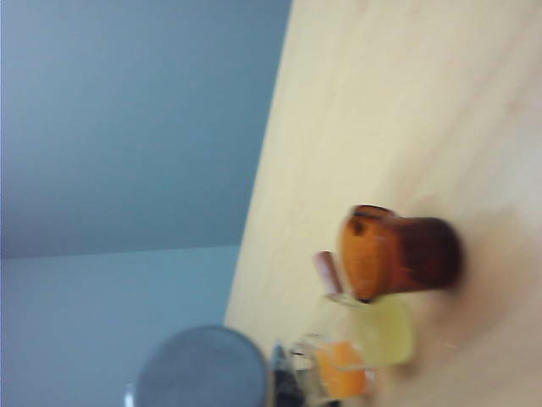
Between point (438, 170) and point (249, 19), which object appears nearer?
point (438, 170)

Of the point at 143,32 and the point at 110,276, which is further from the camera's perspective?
the point at 110,276

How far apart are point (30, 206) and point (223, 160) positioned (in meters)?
1.050

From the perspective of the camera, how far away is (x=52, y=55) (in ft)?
4.772

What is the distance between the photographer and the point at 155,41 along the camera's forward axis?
4.846ft

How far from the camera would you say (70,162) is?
1876 mm

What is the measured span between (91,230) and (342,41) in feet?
7.433

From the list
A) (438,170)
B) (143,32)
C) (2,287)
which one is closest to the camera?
(438,170)

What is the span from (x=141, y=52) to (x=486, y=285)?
155.6 cm

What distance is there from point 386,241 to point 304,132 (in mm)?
293

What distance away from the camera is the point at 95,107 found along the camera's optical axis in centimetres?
166.2

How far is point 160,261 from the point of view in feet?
8.522

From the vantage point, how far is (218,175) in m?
2.186

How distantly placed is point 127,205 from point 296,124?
191.5 cm

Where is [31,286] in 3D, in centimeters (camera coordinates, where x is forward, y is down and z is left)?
(227.0, 49.2, 143.2)

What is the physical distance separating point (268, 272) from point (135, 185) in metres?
1.611

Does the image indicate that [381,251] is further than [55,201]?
No

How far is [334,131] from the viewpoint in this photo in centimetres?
41.9

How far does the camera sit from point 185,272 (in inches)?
101.80

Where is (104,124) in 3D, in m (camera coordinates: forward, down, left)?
(1.735, -0.350, 0.768)

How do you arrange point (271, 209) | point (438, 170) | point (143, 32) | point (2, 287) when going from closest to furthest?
point (438, 170) < point (271, 209) < point (143, 32) < point (2, 287)

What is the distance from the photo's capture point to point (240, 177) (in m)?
2.248

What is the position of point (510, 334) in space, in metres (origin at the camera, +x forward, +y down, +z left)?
(0.220, 0.075, -0.133)
